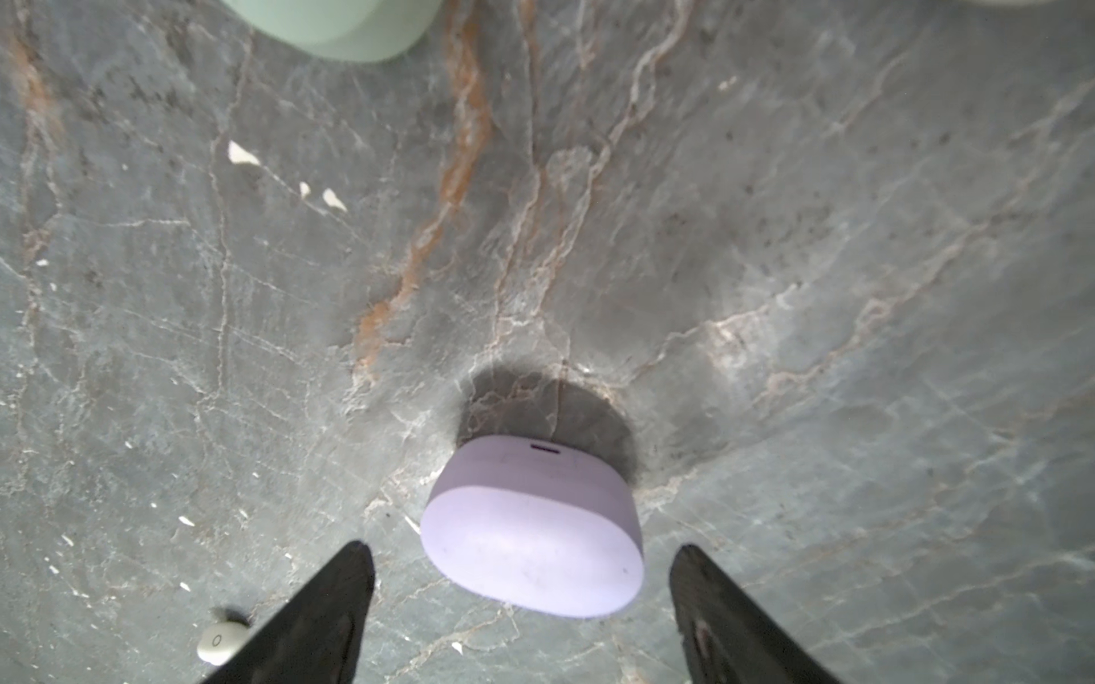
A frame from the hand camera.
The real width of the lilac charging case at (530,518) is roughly 5.4 centimeters.
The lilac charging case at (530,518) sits 9.4 centimeters from the camera.
